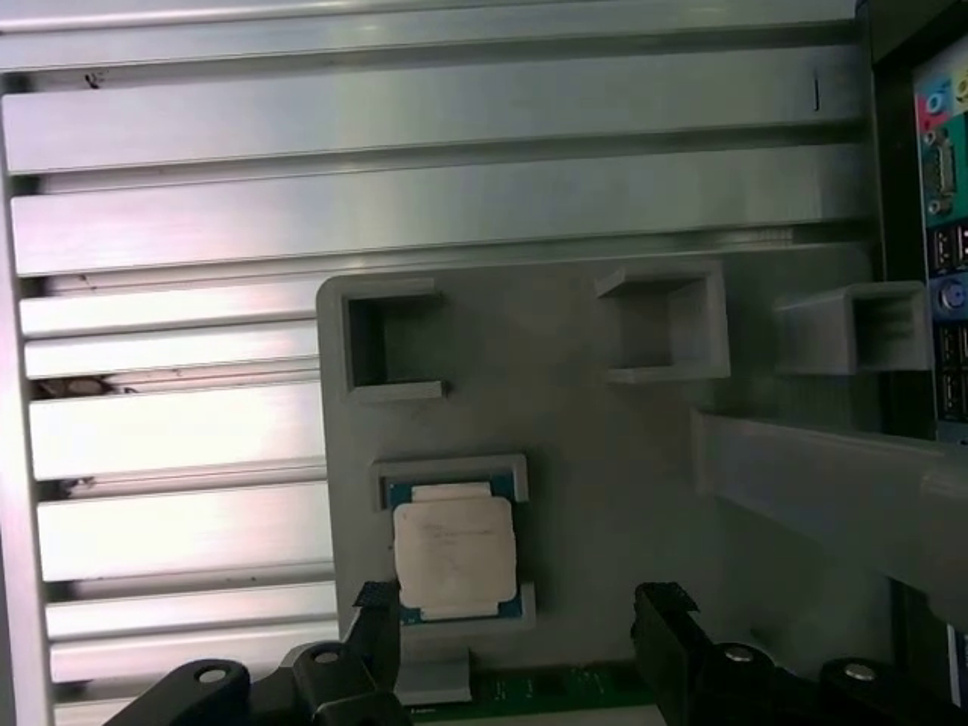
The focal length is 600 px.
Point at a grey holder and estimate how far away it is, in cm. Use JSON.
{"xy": [868, 325], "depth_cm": 21.0}
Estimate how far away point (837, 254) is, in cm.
23.1
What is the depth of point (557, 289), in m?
0.229
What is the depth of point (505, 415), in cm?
22.9
